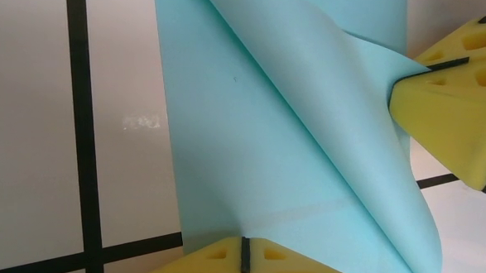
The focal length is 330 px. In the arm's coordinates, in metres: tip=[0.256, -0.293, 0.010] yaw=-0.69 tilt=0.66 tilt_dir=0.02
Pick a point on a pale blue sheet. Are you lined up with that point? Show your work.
Pale blue sheet: pixel (265, 155)
Going straight down, the gripper lands at: (240, 250)
Offset right in the image ≈ 0.008 m
Offset up in the image ≈ 0.027 m
Image right, in the arm's axes = (cos(yaw), sin(yaw)) = (cos(-0.69), sin(-0.69)) = (0.771, -0.637)
Image up, in the arm's axes = (-sin(yaw), cos(yaw)) = (0.637, 0.771)
Move = offset right × image right + offset up × image up = 0.008 × (0.771, -0.637) + 0.027 × (0.637, 0.771) = (0.023, 0.016) m
Goal = tip + move = (0.256, -0.293) + (0.023, 0.016) = (0.279, -0.277) m
Distance to move = √(0.023² + 0.016²) = 0.028 m
Lined up (within 0.02 m)? 0.028 ≥ 0.02, so no
